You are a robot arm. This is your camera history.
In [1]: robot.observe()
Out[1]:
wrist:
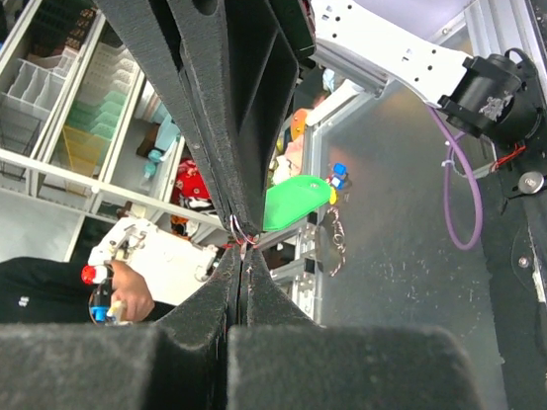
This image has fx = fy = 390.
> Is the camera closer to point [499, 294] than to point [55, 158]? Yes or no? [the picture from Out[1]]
yes
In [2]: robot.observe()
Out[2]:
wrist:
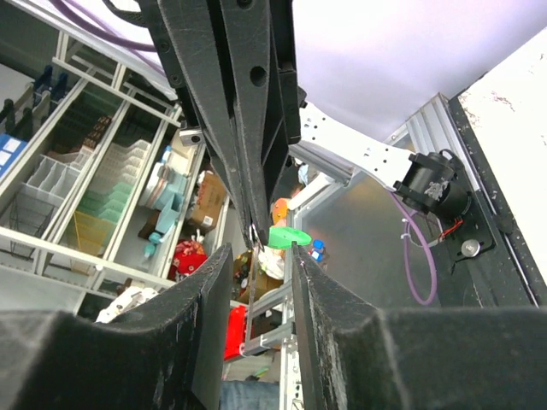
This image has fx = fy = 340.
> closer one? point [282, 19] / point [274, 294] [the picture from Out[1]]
point [274, 294]
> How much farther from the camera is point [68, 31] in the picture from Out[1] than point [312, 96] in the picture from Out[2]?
1.38 m
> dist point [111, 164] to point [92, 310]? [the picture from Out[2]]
approx. 1.00 m
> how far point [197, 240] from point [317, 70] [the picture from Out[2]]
approx. 1.68 m
